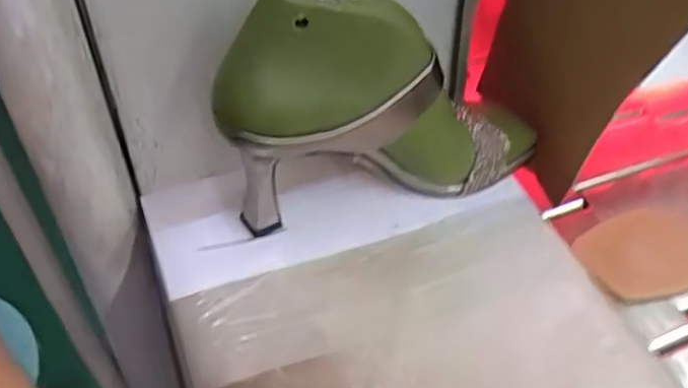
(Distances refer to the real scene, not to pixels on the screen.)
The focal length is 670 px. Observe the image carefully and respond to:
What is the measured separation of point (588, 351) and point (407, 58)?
0.196m

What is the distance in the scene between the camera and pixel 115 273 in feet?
1.509

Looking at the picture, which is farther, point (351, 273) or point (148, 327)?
point (148, 327)

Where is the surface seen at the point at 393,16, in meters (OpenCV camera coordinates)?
(0.027, -0.098, 0.367)

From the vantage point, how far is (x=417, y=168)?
44.3 cm

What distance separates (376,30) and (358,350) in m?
0.176

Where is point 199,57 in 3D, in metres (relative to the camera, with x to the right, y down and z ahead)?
(-0.090, -0.085, 0.422)

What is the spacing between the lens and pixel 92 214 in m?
0.421

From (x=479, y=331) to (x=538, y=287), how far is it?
0.051m

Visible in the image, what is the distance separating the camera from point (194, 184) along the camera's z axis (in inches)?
18.35

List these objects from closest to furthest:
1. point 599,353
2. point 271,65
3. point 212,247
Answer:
point 271,65
point 599,353
point 212,247

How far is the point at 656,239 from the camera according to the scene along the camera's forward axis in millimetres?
490

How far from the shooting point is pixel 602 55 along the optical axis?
1.338 ft

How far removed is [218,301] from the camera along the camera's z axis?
1.301ft

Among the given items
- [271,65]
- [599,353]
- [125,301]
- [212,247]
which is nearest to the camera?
[271,65]

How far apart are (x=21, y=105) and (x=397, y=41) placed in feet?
0.675

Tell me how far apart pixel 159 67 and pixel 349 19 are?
0.152 m

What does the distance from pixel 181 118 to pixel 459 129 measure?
6.78 inches

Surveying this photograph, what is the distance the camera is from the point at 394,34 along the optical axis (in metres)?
0.371

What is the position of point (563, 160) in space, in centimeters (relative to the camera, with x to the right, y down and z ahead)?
(15.0, -2.2, 44.9)

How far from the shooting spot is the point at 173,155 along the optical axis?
44.4 centimetres

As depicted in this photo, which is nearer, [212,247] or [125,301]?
[212,247]

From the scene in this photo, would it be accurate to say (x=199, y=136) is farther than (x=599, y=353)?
Yes
